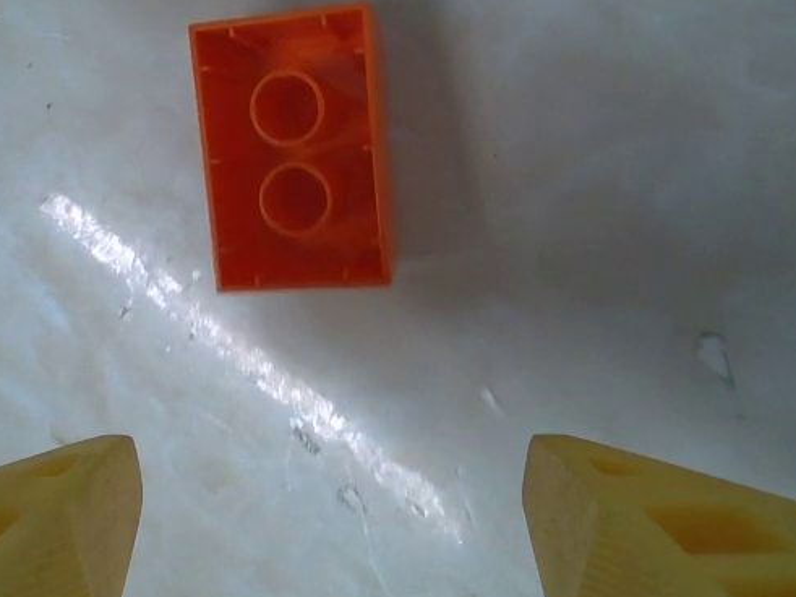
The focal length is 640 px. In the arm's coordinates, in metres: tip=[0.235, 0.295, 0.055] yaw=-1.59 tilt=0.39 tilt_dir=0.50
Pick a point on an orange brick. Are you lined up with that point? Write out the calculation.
Orange brick: pixel (286, 81)
Going straight down, the gripper lands at: (372, 368)
Gap right in the picture: about -0.012 m
Gap up in the picture: about 0.059 m
Picture right, in the arm's axes = (cos(yaw), sin(yaw)) = (cos(-1.59), sin(-1.59)) = (-0.019, -1.000)
Picture up, in the arm's axes = (-sin(yaw), cos(yaw)) = (1.000, -0.019)
Move = gap right * picture right + gap up * picture up = -0.012 * (-0.019, -1.000) + 0.059 * (1.000, -0.019) = (0.059, 0.011) m
Goal = tip + move = (0.235, 0.295) + (0.059, 0.011) = (0.294, 0.306) m
Length of the move = sqrt(0.059^2 + 0.011^2) = 0.060 m
Lined up (within 0.02 m)? 0.060 >= 0.02, so no
